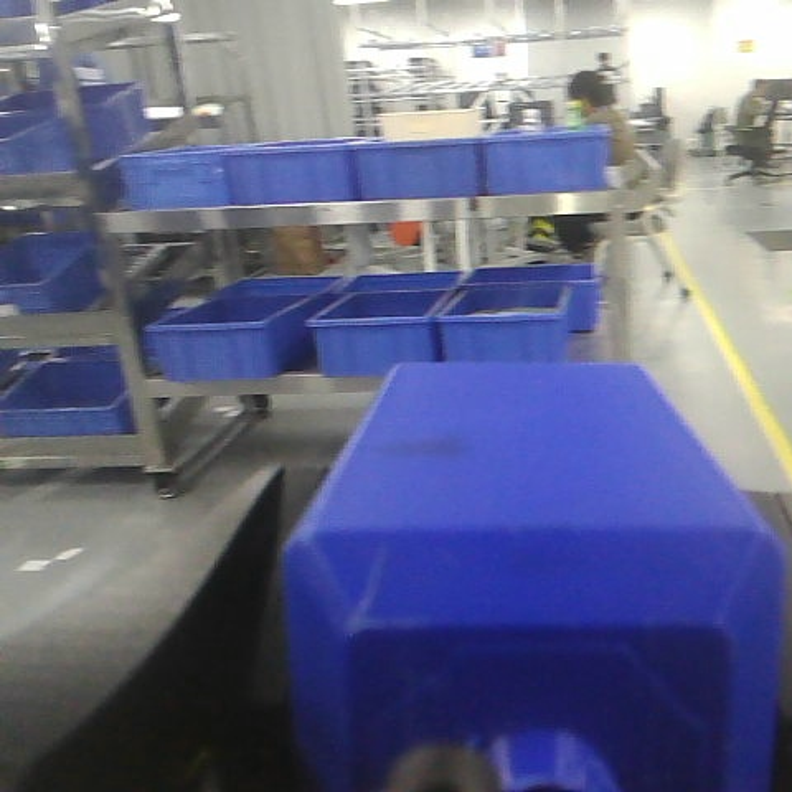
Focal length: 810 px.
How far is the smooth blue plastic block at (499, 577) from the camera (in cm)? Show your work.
Real span ≈ 4.2 cm
Edges: (284, 577), (782, 577)
Span in the image = 782 - 284 = 498 px
Distance from the camera = focal length * real span / span in the image = 810 * 4.2 / 498 = 6.8 cm
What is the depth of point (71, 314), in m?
2.35
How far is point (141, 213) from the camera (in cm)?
226.1
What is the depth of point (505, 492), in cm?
7.8
